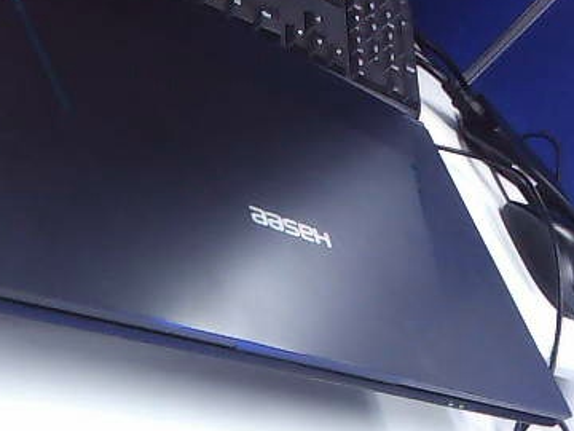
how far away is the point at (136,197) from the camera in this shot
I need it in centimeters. Roughly 27.2 cm.
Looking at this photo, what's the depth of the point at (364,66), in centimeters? Roughly 55.5 cm.
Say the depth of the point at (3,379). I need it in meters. Roughly 0.271 m.
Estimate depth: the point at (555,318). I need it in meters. Roughly 0.533 m.
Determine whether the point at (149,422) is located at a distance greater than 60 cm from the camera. No.
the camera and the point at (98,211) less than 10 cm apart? No.
